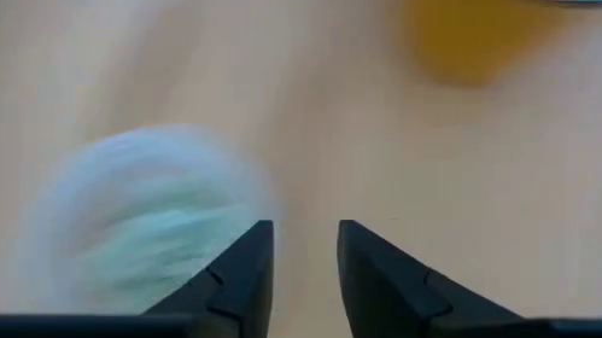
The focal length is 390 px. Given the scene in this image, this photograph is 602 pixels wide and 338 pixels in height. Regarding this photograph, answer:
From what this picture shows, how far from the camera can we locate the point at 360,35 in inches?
9.67

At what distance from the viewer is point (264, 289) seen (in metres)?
0.072

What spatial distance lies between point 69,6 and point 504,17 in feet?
0.897

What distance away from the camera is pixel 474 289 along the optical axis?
8.76 inches

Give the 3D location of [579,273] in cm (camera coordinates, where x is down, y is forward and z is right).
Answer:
(5.9, 23.0, 15.6)

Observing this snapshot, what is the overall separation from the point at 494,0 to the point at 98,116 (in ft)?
0.842

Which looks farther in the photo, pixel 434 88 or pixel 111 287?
pixel 434 88

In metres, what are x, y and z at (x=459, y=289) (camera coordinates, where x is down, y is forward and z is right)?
(0.021, 0.069, 0.027)

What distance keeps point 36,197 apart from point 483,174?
256 mm

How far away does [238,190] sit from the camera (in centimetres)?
22.0

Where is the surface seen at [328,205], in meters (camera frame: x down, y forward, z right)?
(0.021, 0.224, 0.015)

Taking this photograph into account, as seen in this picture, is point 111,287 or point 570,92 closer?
point 111,287

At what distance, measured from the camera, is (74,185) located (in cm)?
21.1

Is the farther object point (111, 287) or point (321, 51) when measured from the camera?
point (321, 51)

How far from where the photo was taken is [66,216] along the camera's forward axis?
0.679ft

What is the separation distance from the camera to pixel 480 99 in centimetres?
24.4

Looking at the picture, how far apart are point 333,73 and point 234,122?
2.65 inches

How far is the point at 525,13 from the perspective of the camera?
0.258 metres

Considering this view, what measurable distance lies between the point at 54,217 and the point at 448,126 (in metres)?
0.233

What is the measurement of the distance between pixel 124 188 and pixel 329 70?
0.455 feet

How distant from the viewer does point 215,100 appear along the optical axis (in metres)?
0.229
